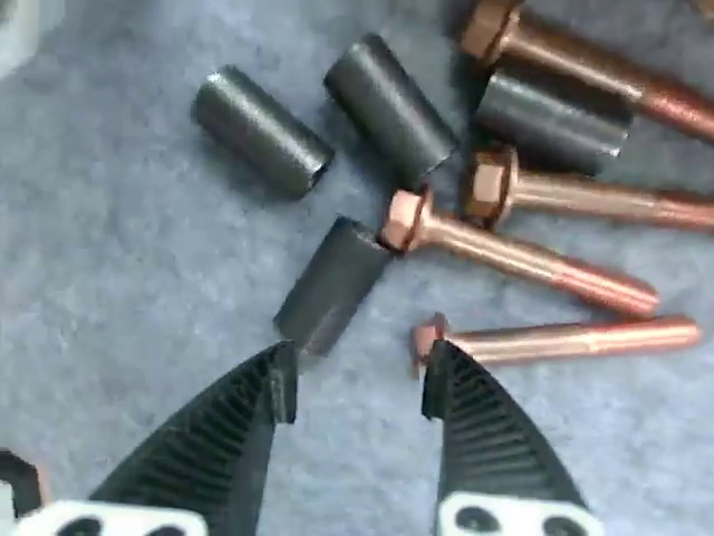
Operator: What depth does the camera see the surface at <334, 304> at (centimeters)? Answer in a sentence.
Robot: Seen from the camera, the surface at <334, 304> lies at a depth of 13.2 centimeters.
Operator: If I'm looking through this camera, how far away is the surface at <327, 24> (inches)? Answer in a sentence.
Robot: In camera coordinates, the surface at <327, 24> has a depth of 5.2 inches.
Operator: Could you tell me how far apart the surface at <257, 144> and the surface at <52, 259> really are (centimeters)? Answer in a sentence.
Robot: A string stretched from the surface at <257, 144> to the surface at <52, 259> would measure 7.6 centimeters.
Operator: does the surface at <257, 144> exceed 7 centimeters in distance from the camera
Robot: Yep
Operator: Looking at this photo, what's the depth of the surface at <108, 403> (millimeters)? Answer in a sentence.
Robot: The distance between the lens and the surface at <108, 403> is 157 millimeters.
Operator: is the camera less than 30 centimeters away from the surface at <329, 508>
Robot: Yep
